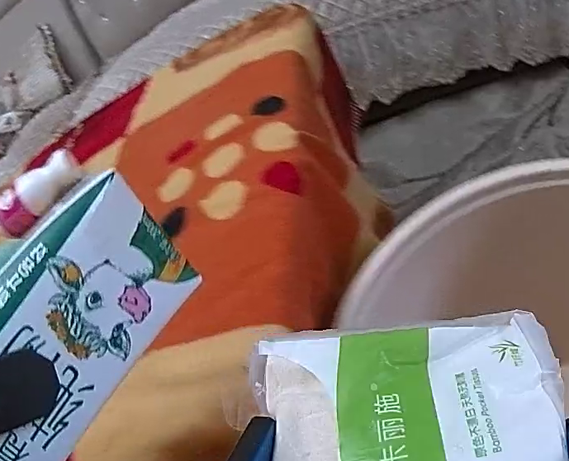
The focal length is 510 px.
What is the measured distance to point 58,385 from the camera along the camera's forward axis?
0.126 m

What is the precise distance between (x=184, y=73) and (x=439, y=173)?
24.10 inches

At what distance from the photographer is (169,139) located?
44.6 cm

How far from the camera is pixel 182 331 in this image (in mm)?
249

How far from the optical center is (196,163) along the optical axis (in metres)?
0.377

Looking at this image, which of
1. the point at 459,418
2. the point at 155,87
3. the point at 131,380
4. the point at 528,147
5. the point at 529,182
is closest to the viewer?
the point at 459,418

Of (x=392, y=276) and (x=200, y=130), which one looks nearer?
(x=392, y=276)

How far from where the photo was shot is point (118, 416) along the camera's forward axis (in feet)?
0.765

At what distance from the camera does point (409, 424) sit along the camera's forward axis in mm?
103

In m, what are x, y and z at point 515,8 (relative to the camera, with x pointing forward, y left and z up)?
(0.961, -0.470, 0.506)

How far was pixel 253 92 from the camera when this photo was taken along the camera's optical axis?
422 mm

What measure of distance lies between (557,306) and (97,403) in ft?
1.178

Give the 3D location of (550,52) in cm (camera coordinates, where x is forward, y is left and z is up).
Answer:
(101.8, -58.6, 43.7)

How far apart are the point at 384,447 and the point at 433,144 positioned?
3.427 feet

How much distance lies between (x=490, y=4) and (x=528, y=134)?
307mm

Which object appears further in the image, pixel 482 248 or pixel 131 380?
pixel 482 248

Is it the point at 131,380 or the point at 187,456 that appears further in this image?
the point at 131,380

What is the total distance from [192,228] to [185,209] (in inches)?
1.04

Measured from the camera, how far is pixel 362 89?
1141 millimetres

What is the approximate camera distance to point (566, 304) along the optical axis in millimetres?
360

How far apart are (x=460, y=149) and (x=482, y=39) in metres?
0.270

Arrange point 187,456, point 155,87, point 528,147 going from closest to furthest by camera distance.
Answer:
1. point 187,456
2. point 155,87
3. point 528,147

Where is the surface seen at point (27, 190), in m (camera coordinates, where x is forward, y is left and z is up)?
(0.498, 0.279, 0.050)
